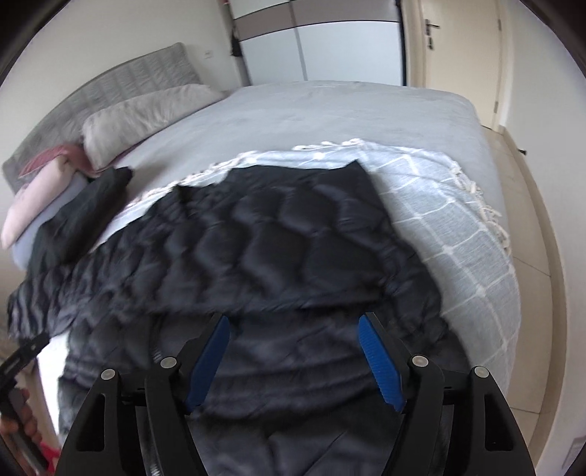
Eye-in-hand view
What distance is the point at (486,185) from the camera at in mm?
approximately 316 mm
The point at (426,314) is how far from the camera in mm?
approximately 177 mm
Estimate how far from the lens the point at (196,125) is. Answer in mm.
approximately 903 mm
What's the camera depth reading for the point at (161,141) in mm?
approximately 905 mm
